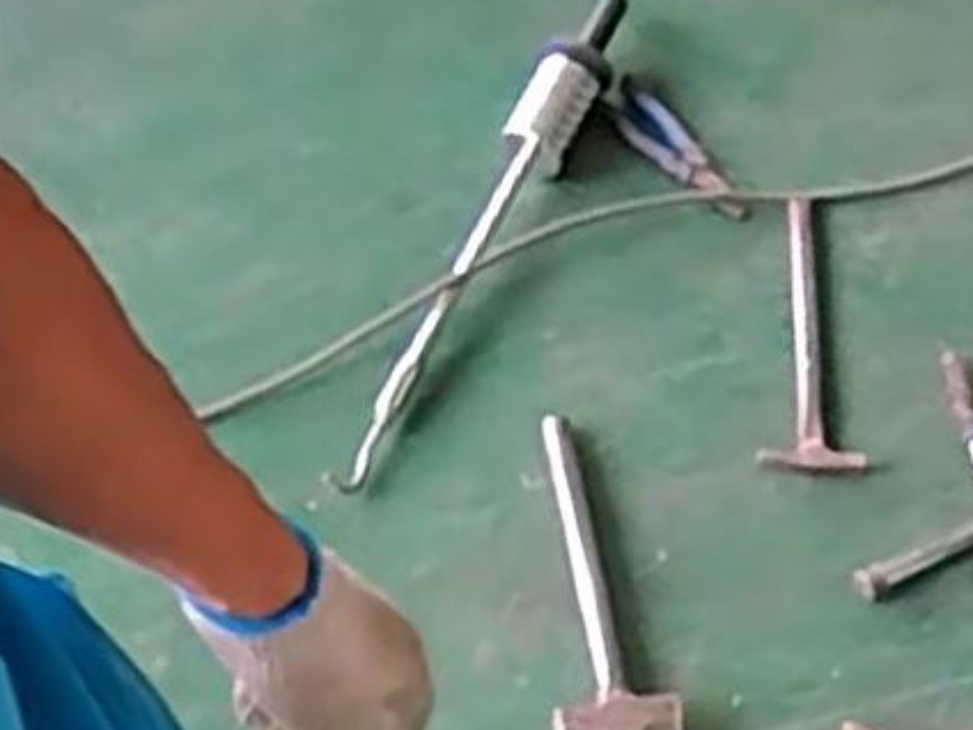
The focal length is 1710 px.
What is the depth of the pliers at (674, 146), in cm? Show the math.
Edges: (609, 89), (747, 214)
True size across the line of sight ≈ 19.3 cm
Size in the image = √((747 − 609)² + (214 − 89)²) = 186 px
Distance = focal length × true size / size in the image = 1710 × 19.3 / 186 = 177.4 cm
